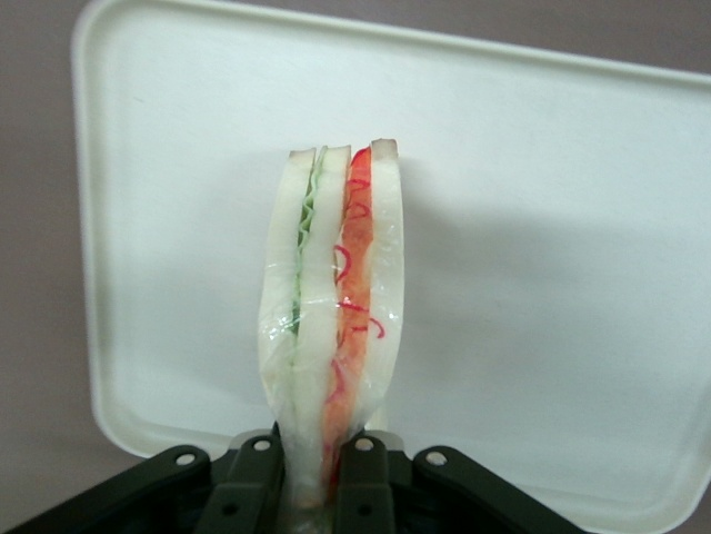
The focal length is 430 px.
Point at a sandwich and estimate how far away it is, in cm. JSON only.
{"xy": [331, 313], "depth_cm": 13.6}
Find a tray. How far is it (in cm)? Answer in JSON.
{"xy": [533, 223], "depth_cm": 22.7}
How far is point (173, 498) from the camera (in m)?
0.10
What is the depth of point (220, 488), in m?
0.09
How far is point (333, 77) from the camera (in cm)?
21.3
